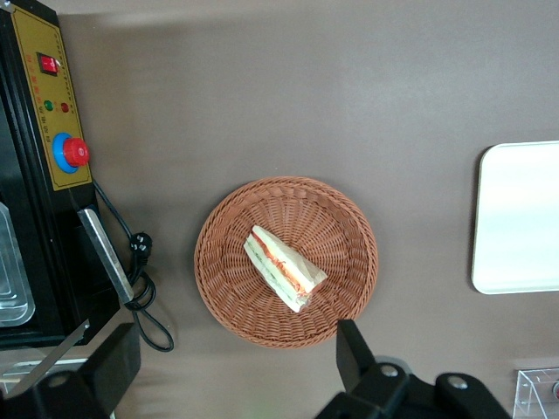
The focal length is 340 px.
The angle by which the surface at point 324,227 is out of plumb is 88 deg.
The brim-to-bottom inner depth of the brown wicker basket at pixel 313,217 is 4.6 centimetres.
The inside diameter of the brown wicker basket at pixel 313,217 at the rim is 27.5 centimetres.
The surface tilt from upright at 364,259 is 34 deg.
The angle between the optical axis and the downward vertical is 12 deg.
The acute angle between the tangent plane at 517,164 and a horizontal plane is 1 deg.
